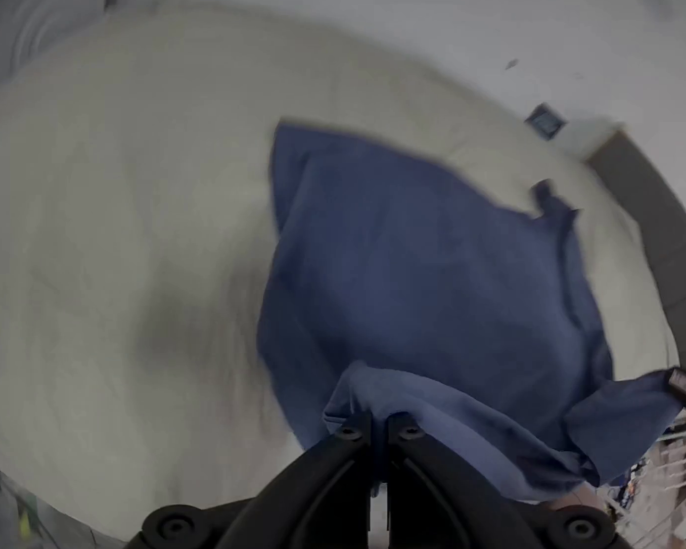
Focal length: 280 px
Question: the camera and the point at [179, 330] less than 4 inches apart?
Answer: no

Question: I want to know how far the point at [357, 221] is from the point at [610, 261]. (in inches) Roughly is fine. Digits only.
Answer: 27

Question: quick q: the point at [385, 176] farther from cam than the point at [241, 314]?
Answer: yes

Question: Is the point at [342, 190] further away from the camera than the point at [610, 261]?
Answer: no

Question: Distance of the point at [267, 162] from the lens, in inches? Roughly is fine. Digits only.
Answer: 10

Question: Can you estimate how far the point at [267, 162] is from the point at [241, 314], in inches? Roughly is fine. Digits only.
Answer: 6

